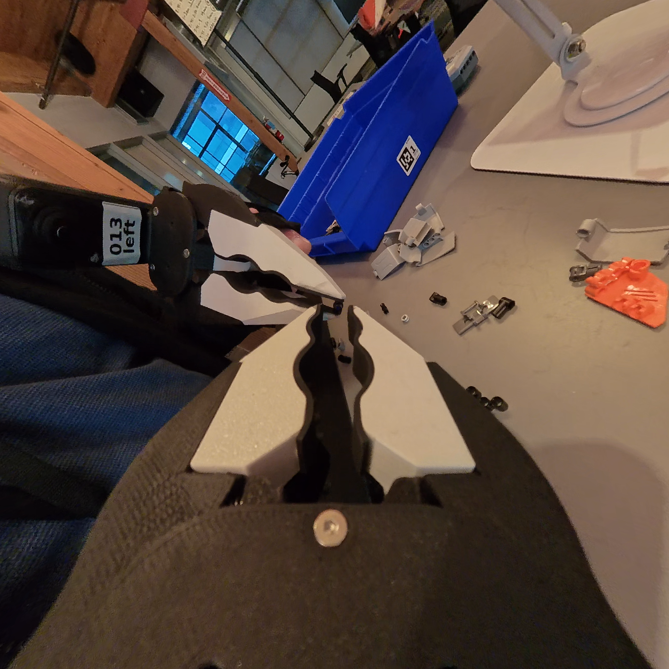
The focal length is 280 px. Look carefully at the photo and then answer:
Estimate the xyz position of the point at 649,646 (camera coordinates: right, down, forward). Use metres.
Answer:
(0.117, 0.116, 0.105)

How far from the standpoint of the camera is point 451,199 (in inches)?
12.69

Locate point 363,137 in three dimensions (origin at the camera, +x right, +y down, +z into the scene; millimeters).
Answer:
(35, -234, 334)

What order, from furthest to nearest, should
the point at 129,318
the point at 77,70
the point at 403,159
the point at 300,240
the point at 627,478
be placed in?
1. the point at 77,70
2. the point at 403,159
3. the point at 129,318
4. the point at 300,240
5. the point at 627,478

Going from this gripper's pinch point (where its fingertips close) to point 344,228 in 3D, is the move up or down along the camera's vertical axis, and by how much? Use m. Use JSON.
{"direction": "up", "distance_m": 0.117}

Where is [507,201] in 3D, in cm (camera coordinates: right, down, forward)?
(15.9, -12.2, 25.7)

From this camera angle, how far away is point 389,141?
359 mm

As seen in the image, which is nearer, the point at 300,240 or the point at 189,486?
the point at 189,486

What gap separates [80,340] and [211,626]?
297mm

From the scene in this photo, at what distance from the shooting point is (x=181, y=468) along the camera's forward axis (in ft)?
0.20

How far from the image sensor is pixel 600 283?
162 millimetres

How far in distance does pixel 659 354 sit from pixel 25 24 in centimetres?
534.8

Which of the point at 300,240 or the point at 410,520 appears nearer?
the point at 410,520

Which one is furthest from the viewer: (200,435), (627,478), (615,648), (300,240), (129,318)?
(129,318)

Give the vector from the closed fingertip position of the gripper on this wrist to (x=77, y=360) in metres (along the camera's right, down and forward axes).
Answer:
(-0.219, 0.037, 0.086)

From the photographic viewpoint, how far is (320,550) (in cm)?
4.7

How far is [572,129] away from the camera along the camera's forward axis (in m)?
0.24

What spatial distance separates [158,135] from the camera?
462.5cm

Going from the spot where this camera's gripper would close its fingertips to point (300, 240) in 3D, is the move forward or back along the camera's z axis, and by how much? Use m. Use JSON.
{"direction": "forward", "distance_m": 0.058}

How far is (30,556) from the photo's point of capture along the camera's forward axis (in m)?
0.16

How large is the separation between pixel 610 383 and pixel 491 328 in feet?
0.25

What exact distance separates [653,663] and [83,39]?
5.95m

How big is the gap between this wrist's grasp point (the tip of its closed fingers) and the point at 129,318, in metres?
0.25

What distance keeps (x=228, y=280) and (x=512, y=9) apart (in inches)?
12.68

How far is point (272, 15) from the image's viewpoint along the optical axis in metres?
4.85

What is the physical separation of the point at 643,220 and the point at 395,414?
218 mm

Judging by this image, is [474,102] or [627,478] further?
[474,102]
